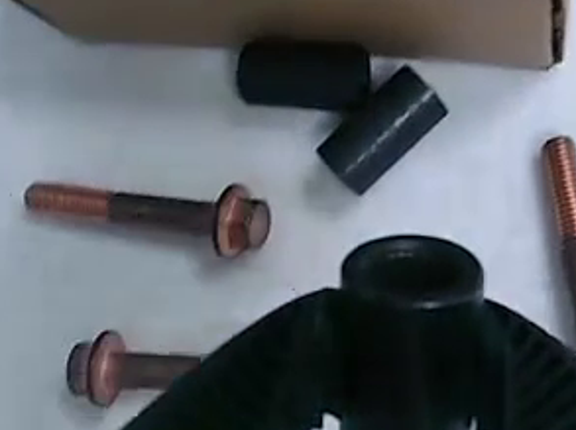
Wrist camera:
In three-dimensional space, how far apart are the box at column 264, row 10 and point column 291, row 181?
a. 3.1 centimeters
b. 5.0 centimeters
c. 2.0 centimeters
b. 5.0 centimeters
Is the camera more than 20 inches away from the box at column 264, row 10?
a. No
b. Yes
a. No
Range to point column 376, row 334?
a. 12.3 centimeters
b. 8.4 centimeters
a. 12.3 centimeters
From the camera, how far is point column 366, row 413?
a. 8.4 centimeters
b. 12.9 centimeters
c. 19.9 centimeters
b. 12.9 centimeters
